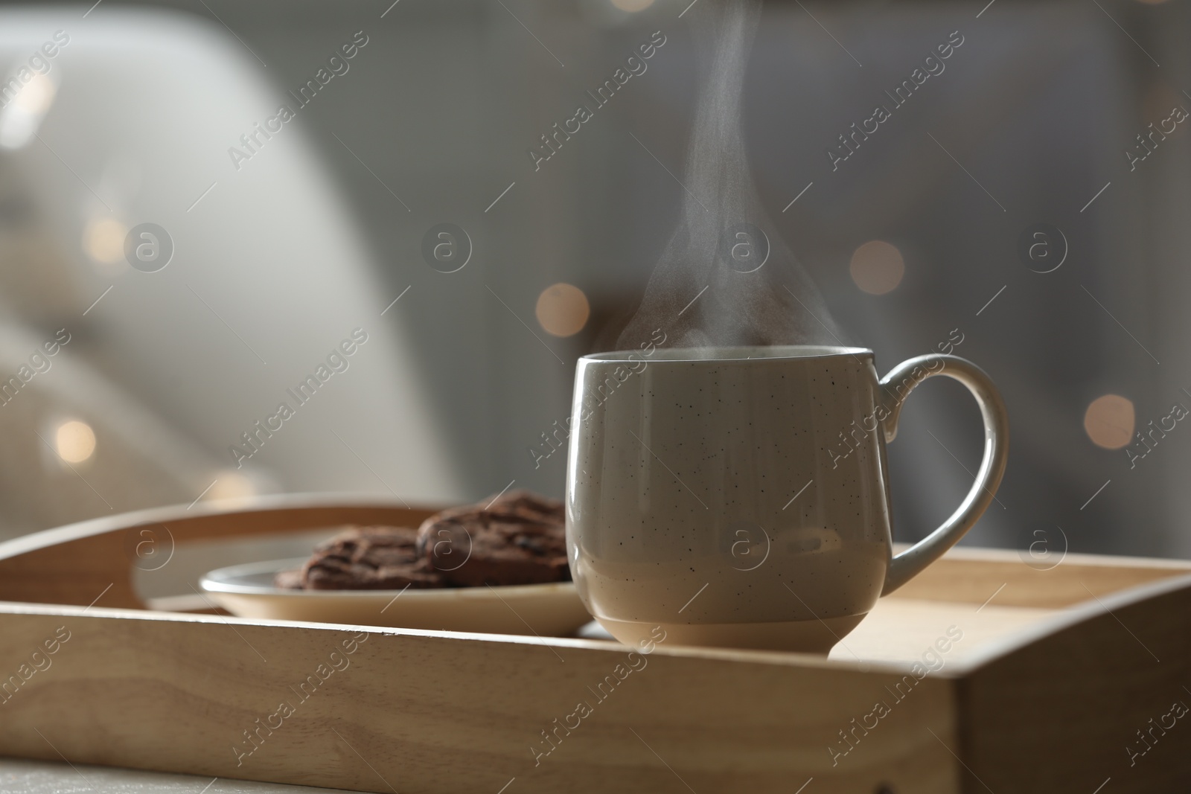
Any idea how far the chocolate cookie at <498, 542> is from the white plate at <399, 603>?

0.049 m

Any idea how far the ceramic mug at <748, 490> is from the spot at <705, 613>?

0.035 m

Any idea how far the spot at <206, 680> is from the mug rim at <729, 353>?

0.178 m

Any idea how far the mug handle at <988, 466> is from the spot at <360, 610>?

0.195 m

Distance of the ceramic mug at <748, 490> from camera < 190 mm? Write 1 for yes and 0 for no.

0

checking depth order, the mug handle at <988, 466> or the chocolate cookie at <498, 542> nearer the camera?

The mug handle

